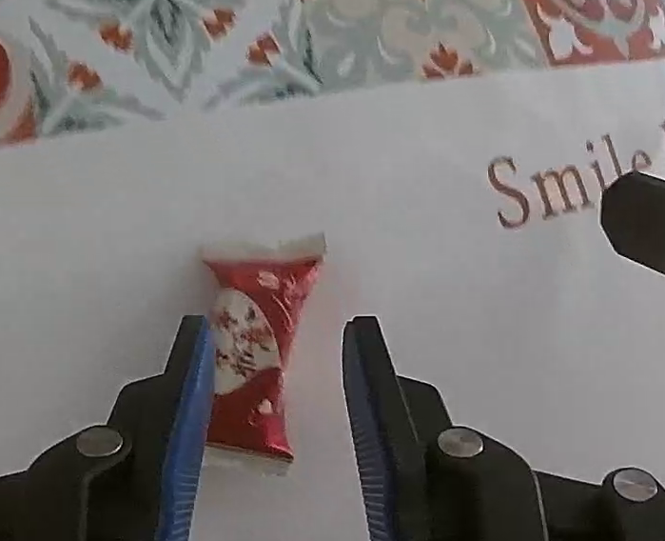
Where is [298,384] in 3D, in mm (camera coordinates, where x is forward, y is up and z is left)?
(168, -33, 10)

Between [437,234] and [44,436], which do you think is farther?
[437,234]

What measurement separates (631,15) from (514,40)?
76mm

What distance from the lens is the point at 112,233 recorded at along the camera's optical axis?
162mm

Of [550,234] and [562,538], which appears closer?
[562,538]

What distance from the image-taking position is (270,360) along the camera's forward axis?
0.149 metres

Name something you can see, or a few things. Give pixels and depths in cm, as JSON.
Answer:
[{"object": "small red soft packet", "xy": [256, 347], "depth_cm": 14.9}]

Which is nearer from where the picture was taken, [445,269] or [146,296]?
[146,296]

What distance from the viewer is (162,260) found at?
164 millimetres

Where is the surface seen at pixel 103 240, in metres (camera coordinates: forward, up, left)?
(0.161, 0.008, 0.066)

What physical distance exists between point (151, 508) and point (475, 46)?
0.188 metres

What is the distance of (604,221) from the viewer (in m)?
0.121

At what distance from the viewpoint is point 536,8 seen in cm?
21.1

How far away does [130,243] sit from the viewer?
0.162 meters

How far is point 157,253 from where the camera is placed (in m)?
0.164

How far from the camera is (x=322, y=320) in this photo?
0.567 feet

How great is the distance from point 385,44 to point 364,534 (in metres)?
0.160

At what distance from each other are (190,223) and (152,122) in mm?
34
